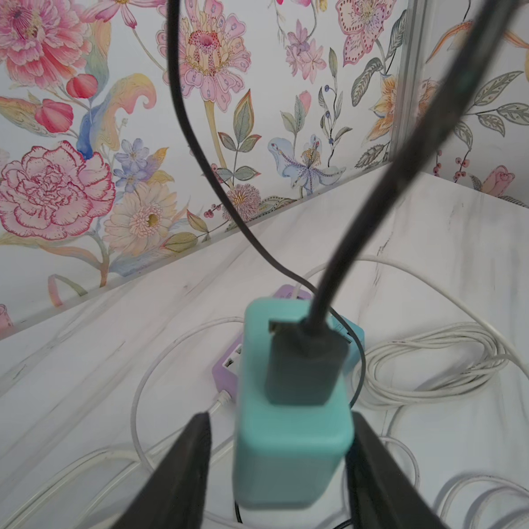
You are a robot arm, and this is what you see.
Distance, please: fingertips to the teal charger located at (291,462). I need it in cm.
1.9 cm
